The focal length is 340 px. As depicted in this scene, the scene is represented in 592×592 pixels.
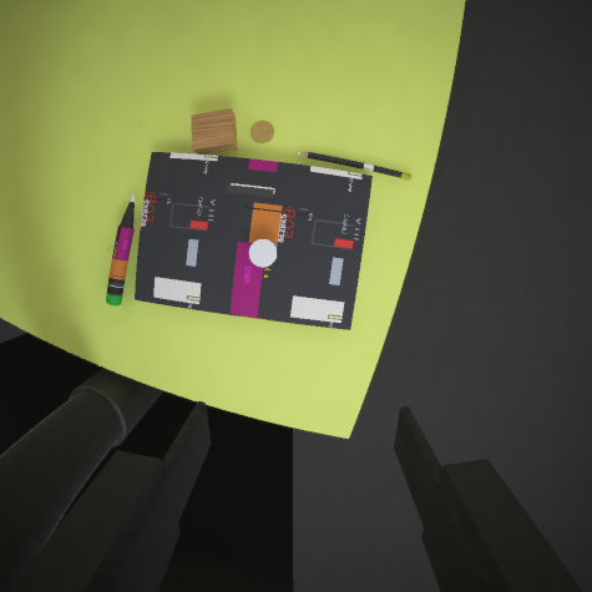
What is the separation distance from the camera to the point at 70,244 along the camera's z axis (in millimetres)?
340

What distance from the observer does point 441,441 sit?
1.115m

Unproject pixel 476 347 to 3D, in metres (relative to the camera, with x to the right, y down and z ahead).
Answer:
(0.627, 0.185, 1.053)

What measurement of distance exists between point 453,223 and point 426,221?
0.094 m

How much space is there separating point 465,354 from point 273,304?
0.962 meters

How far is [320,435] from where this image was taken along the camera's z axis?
1103mm

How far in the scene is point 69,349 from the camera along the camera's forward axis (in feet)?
1.187

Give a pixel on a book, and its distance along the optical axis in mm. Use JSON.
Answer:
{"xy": [239, 211], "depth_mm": 322}

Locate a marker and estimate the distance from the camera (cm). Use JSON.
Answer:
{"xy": [121, 256], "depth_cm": 32.6}

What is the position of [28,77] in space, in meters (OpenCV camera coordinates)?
(-0.389, -0.299, 0.300)

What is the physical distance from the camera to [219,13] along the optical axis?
0.966 ft

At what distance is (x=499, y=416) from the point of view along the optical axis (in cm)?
110.3

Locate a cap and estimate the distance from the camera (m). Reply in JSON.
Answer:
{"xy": [263, 252], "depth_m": 0.316}

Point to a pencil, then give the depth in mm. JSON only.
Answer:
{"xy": [357, 165], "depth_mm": 321}

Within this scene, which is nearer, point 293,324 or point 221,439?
point 293,324

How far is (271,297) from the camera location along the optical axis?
0.336 m

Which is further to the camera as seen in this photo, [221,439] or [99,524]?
[221,439]

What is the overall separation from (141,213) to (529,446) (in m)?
1.621

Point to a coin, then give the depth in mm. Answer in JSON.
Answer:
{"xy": [262, 131], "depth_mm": 320}

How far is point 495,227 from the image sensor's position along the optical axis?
98.4 cm

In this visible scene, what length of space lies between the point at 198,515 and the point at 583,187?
1630mm

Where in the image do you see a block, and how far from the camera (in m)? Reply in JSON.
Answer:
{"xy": [213, 132], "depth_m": 0.300}

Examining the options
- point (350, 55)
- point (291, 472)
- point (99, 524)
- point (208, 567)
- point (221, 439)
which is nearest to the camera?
point (99, 524)
